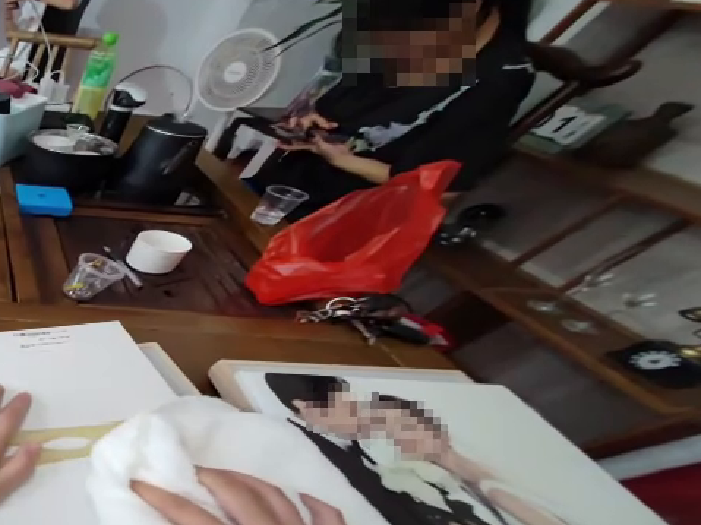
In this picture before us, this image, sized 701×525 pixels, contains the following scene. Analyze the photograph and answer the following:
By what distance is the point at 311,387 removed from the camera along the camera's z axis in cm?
53.0

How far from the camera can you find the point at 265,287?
824 millimetres

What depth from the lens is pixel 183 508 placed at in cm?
26.6

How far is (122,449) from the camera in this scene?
294mm

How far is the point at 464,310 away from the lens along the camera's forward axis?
7.363 ft

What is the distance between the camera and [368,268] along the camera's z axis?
33.85 inches

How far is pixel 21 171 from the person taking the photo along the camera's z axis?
0.896 m

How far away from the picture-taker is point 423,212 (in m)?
0.821
